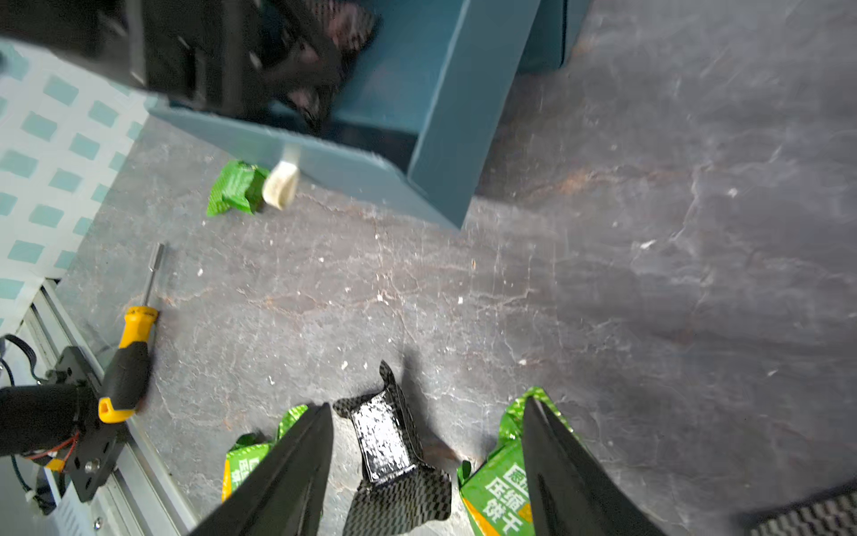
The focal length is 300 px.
Shifting the gripper to the camera's right: is that moving closer to the metal shaft at x=159, y=246?
Answer: No
If the metal shaft at x=159, y=246 were pushed farther away from the gripper in the camera view, which side of the gripper would it end up on, right or left?
Answer: Left
